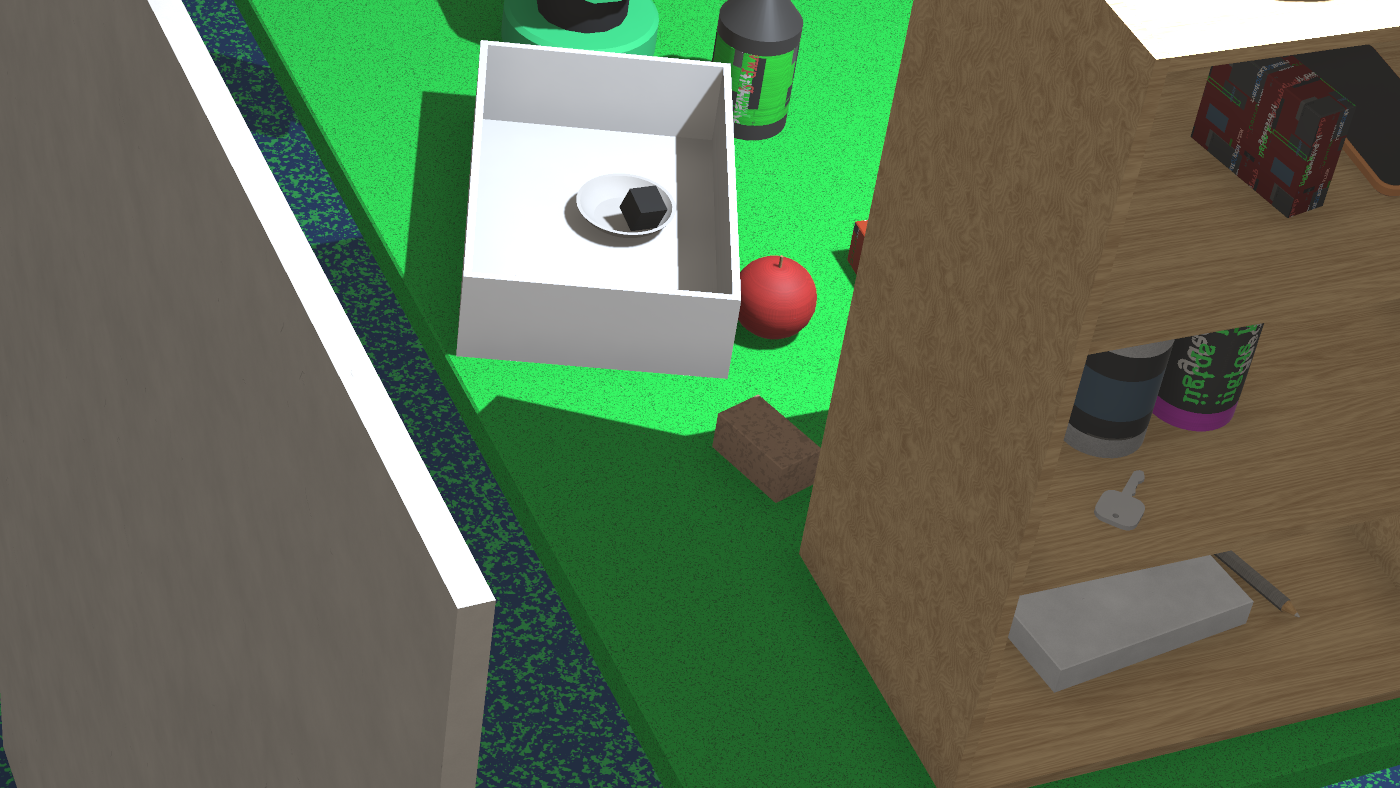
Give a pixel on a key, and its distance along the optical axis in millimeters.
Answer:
(1122,505), 1719 millimeters

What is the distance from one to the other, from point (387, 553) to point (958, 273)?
0.393m

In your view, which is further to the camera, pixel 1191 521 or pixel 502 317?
pixel 502 317

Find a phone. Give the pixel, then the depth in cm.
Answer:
(1372,111), 173.2 cm

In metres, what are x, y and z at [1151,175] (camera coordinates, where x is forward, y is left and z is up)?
(1.665, -0.267, 0.129)

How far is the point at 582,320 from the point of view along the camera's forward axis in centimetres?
203.5

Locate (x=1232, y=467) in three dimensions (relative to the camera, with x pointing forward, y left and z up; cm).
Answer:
(176.5, -33.4, -4.6)

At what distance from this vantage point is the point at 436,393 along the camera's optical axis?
11.321ft

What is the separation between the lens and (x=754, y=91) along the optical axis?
2.272 m

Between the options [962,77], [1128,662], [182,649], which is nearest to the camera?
[962,77]

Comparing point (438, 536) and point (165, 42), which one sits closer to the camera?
point (438, 536)

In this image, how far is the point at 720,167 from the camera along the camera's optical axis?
220.1cm

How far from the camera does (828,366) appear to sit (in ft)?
6.887

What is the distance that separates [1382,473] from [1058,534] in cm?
23.2

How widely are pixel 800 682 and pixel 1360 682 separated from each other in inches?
15.14

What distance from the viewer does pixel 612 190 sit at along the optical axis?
7.256 ft

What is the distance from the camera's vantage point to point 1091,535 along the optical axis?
66.95 inches

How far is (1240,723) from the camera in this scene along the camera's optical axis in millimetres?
1860

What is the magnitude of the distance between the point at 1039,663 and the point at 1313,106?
0.447 m
